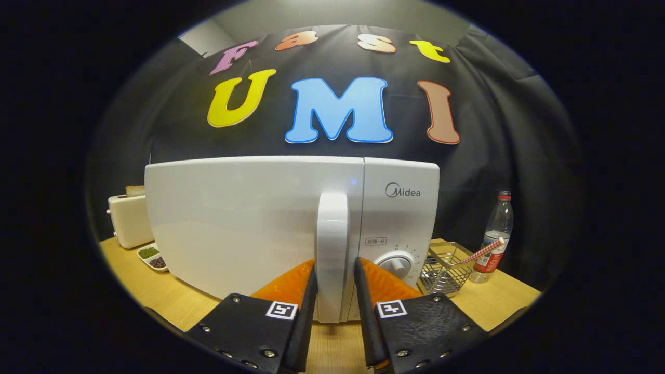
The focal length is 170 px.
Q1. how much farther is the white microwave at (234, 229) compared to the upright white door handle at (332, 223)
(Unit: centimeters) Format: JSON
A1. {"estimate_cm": 2.6}

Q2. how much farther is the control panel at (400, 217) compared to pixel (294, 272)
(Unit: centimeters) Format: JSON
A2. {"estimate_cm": 2.4}

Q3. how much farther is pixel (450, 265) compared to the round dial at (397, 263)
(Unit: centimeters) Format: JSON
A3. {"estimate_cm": 5.8}

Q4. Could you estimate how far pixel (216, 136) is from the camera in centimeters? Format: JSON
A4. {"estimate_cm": 47.6}

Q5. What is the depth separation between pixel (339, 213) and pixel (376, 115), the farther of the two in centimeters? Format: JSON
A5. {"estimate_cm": 34.1}

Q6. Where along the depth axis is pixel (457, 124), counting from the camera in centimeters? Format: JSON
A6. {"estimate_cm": 43.4}

